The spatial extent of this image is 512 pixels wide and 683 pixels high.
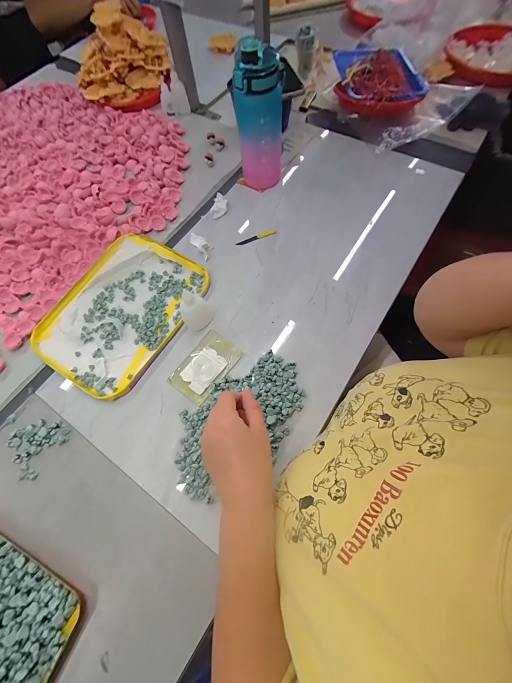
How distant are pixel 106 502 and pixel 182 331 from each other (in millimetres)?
259

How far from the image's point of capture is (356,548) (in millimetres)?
195

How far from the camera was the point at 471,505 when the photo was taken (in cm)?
17.2

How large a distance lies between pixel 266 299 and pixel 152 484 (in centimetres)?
32.5

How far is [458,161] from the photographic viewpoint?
57.8 centimetres

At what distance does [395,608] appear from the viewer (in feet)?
0.52

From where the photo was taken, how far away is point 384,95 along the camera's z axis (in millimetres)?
590

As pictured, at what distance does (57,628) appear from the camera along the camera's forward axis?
0.32m

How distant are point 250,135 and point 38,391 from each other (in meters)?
0.56

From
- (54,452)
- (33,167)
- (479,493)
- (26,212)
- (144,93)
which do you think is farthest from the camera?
(144,93)

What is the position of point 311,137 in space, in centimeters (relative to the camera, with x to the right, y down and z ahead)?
(13.5, -49.4, 67.9)

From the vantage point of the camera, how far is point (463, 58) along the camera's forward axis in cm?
68.3

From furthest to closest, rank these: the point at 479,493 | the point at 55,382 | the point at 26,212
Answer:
the point at 26,212
the point at 55,382
the point at 479,493

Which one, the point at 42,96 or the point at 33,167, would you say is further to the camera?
the point at 42,96

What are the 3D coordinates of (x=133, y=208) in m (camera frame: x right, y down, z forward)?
(-0.255, -0.275, 0.582)

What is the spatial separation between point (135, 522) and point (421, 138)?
89.0 centimetres

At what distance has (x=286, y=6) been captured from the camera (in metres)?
0.96

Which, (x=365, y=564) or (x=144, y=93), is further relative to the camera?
(x=144, y=93)

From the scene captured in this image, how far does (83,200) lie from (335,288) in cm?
54.8

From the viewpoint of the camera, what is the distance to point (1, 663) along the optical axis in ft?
0.97

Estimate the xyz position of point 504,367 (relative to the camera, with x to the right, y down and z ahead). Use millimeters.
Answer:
(208, 22, 235)

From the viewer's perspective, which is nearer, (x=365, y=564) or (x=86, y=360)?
(x=365, y=564)

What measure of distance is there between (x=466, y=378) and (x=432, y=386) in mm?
27
